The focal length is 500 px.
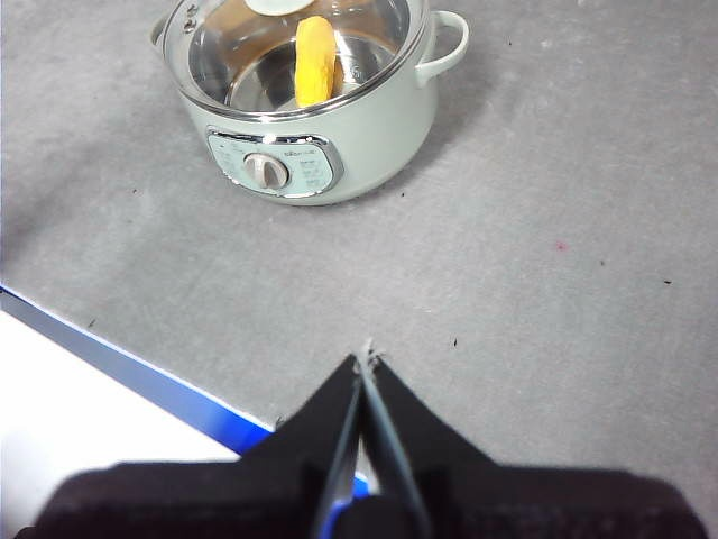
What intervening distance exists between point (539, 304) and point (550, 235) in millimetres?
71

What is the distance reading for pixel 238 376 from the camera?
0.444 meters

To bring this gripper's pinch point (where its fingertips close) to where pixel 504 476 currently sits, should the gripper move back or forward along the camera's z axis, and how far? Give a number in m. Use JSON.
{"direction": "back", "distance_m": 0.076}

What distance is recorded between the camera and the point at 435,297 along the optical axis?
45.3 cm

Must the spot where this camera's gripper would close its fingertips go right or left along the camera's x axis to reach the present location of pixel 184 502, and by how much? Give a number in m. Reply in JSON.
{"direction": "left", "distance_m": 0.019}

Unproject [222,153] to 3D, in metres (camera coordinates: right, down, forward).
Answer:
(-0.129, -0.102, 0.450)

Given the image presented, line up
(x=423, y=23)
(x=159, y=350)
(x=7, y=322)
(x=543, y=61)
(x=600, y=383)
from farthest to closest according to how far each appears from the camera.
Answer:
(x=543, y=61), (x=7, y=322), (x=159, y=350), (x=423, y=23), (x=600, y=383)

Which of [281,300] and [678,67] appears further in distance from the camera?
[678,67]

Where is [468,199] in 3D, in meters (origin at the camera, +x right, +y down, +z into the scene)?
(0.098, -0.067, 0.496)

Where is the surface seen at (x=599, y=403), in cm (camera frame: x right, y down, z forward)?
(17.8, 10.5, 39.1)

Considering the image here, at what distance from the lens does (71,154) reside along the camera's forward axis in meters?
0.601

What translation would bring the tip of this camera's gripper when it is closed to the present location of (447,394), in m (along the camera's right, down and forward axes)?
(0.064, 0.077, 0.277)

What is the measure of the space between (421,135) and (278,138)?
0.487ft

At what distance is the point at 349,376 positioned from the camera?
0.371 feet

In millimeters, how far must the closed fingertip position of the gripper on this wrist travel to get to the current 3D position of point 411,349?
305

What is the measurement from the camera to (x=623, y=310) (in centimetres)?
42.2

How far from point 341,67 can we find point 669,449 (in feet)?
1.524

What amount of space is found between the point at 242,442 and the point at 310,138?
257mm

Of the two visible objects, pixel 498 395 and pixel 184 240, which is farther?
pixel 184 240

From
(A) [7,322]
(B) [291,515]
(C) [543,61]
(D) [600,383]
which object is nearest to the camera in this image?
(B) [291,515]

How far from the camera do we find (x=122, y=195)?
56.0 centimetres

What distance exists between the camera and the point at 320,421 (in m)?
0.092

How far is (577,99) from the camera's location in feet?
1.752

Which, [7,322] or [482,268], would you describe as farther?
[7,322]

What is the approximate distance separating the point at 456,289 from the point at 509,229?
8.0cm

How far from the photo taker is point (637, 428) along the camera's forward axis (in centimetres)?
37.9

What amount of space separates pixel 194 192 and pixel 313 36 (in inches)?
8.09
